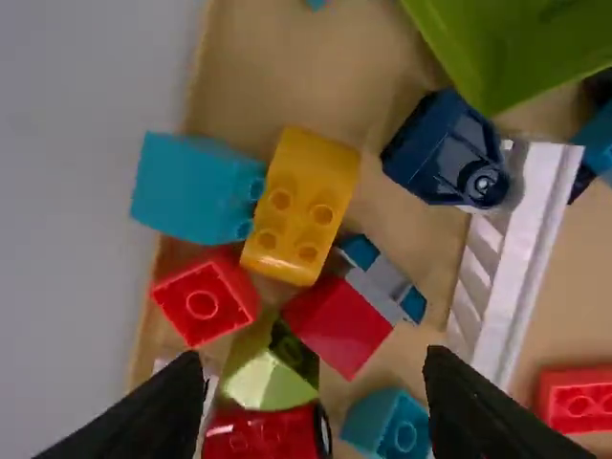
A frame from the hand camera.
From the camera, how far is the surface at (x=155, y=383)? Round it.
7 centimeters.
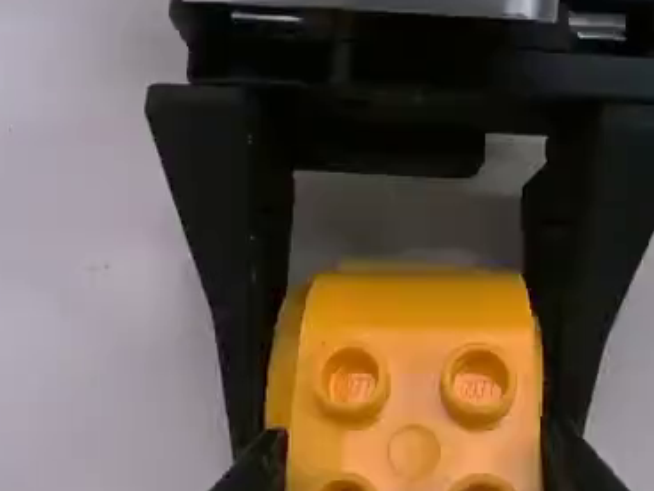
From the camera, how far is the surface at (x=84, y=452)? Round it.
17 centimeters.
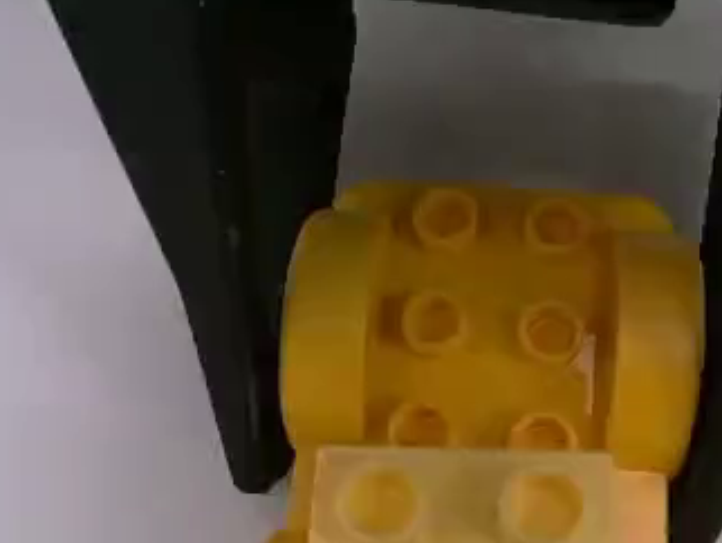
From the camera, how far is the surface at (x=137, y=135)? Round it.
10 centimeters.
